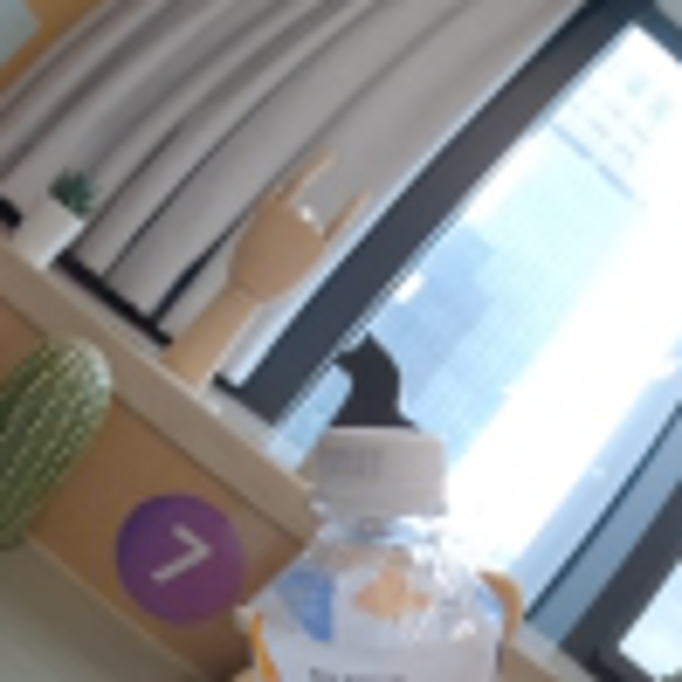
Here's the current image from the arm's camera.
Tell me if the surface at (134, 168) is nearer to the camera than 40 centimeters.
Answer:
No
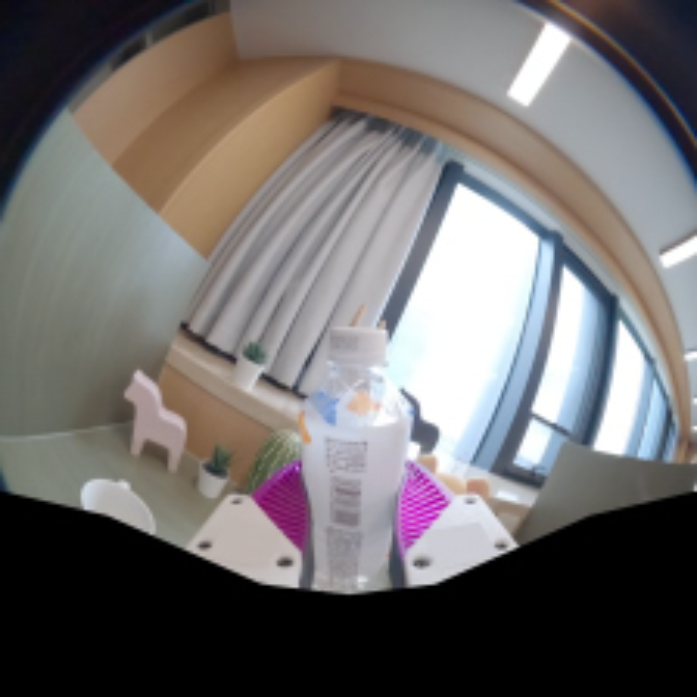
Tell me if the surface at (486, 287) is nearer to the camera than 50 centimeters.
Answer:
No
